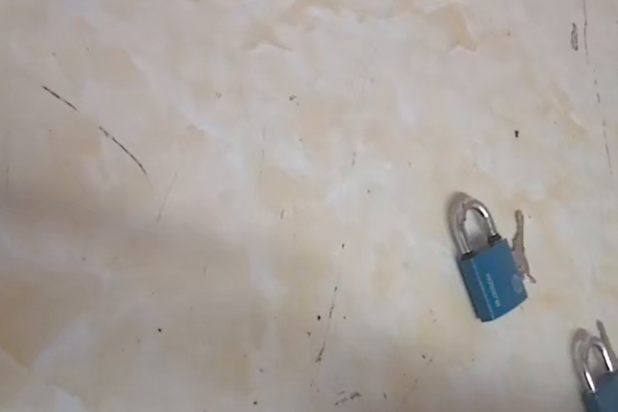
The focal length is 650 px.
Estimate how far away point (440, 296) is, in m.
0.344
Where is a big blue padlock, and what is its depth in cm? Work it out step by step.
Location: (492, 266)
Edge pixels: (483, 205), (505, 314)
Apparent span = √((505 − 483)² + (314 − 205)²) = 111 px
Real span ≈ 5.9 cm
Distance from the camera = focal length × real span / apparent span = 650 × 5.9 / 111 = 34.5 cm
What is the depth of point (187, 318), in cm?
25.6
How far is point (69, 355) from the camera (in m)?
0.227
